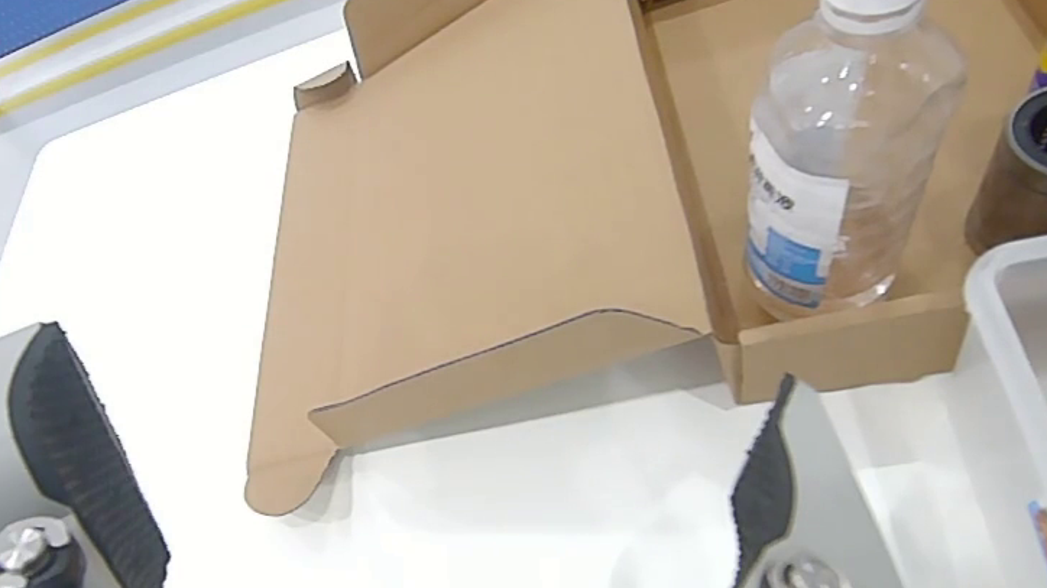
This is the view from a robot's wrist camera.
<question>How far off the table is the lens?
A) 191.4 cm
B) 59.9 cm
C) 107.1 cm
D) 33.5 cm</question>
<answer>D</answer>
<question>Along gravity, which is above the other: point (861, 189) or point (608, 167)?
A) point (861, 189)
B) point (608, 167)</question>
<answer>A</answer>
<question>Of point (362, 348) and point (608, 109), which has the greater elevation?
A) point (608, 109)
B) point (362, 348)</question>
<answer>A</answer>
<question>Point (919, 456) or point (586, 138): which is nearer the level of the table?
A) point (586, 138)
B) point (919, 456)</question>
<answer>B</answer>
